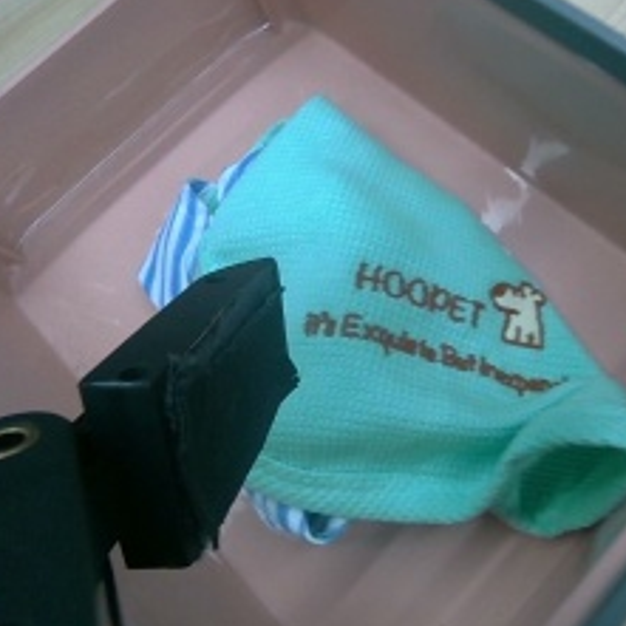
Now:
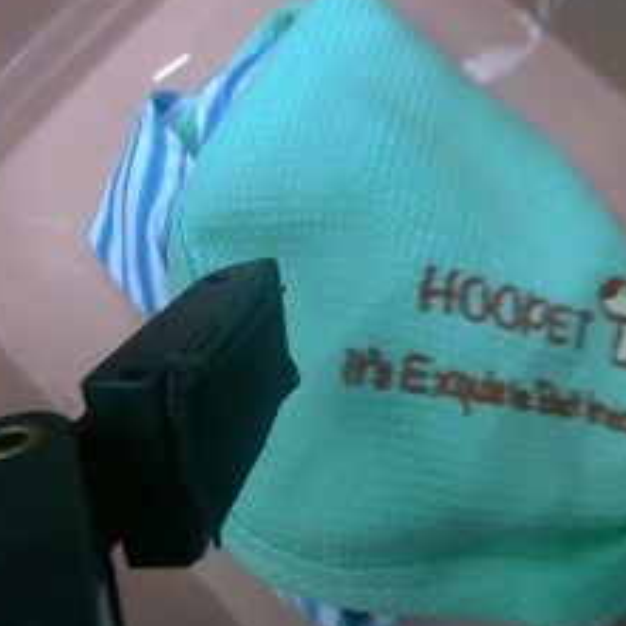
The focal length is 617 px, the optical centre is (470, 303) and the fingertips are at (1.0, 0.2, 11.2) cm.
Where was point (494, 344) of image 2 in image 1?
[408, 314]
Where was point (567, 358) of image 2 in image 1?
[465, 332]
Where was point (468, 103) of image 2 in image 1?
[398, 171]
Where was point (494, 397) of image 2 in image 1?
[408, 349]
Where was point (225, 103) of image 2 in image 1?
[237, 179]
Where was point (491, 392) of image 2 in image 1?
[405, 345]
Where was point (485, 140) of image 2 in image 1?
[408, 193]
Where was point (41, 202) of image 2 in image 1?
[104, 261]
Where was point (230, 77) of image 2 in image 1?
[241, 165]
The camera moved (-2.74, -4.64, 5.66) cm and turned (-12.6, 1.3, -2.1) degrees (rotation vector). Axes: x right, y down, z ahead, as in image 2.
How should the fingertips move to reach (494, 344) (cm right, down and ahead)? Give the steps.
In image 1: (408, 314)
Lens distortion: small
With the camera's turn undone = (408, 314) rotated by (12.6, -1.3, 2.1) degrees = (394, 174)
Shift in y = 174 - 344 = -170 px
Pixels from centre = 174 - 303 = -129 px
Depth = (focal length * move down - pixels from centre * move ahead) / shift = (617 * (-4.64) - (-129) * 5.66) / (-170) = (-2862.88 - (-730.14)) / (-170) = -2132.74 / (-170) = 12.5 cm
Right of the camera = (x - centre x) * depth / focal length = (494 - 470) * 12.5 / 617 = 0.5 cm
Down from the camera = (y - centre y) * depth / focal length = (344 - 303) * 12.5 / 617 = 0.8 cm
Offset = (right, down, depth) - fingertips = (0.5, 0.8, 12.5) - (1.0, 0.2, 11.2) = (-0.5, 0.6, 1.3) cm
Between the fingers? maybe
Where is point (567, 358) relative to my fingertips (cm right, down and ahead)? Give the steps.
In image 1: (465, 332)
Lens distortion: small
With the camera's turn undone = (465, 332) rotated by (12.6, -1.3, 2.1) degrees = (452, 195)
Shift in y = 195 - 358 = -163 px
Pixels from centre = 195 - 303 = -108 px
Depth = (focal length * move down - pixels from centre * move ahead) / shift = (617 * (-4.64) - (-108) * 5.66) / (-163) = (-2862.88 - (-611.28)) / (-163) = -2251.6 / (-163) = 13.8 cm
Right of the camera = (x - centre x) * depth / focal length = (567 - 470) * 13.8 / 617 = 2.2 cm
Down from the camera = (y - centre y) * depth / focal length = (358 - 303) * 13.8 / 617 = 1.2 cm
Offset = (right, down, depth) - fingertips = (2.2, 1.2, 13.8) - (1.0, 0.2, 11.2) = (1.2, 1.0, 2.6) cm
Between the fingers? no
